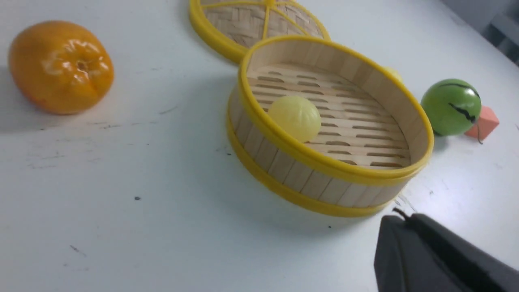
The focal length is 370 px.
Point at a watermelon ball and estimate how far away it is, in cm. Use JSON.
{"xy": [451, 100], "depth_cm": 48.0}
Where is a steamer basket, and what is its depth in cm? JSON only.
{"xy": [341, 173], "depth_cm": 32.5}
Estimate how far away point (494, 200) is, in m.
0.493
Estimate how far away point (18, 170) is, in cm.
29.1
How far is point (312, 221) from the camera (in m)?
0.356
